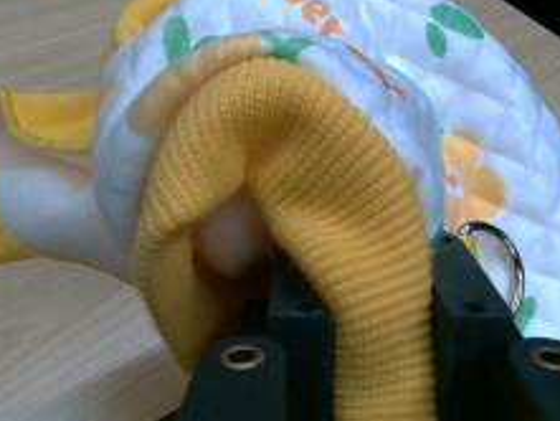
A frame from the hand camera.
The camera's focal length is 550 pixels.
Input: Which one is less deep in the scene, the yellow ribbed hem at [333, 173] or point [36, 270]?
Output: yellow ribbed hem at [333, 173]
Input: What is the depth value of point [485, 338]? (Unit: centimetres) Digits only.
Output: 7.4
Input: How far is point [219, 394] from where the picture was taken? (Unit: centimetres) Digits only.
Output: 6.4
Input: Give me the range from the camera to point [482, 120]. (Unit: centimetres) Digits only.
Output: 12.7
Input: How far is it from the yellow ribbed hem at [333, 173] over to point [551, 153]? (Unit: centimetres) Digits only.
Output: 7.5
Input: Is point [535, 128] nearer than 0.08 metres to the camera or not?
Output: Nope
